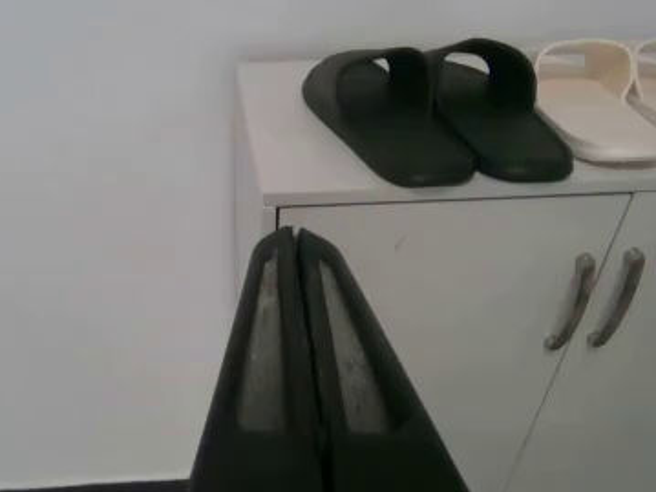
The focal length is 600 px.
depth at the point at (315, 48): 47.1cm
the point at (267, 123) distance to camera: 34.8cm
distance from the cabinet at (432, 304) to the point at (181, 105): 25.9cm
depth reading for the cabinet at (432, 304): 34.1cm
